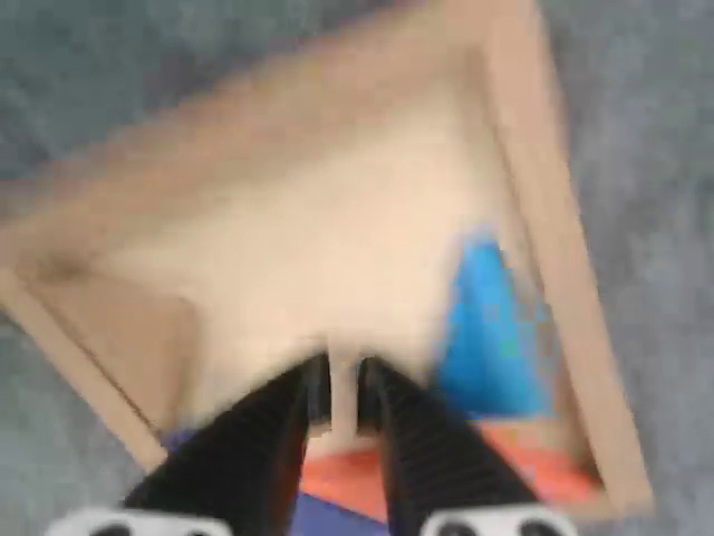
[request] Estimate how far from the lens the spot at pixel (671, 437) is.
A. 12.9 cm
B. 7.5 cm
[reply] A
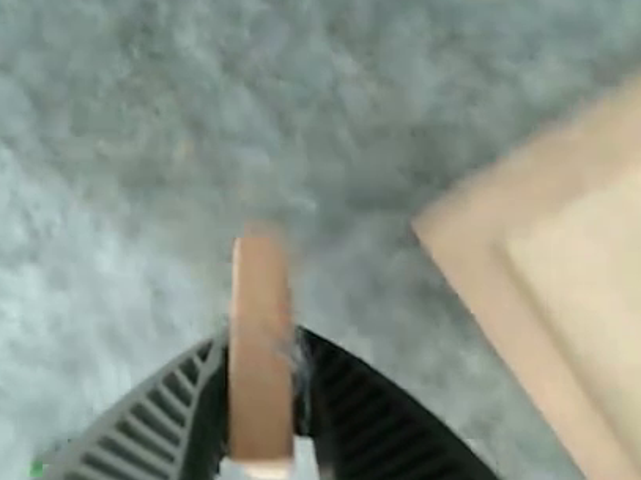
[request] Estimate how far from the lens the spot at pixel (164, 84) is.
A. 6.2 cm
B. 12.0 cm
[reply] B
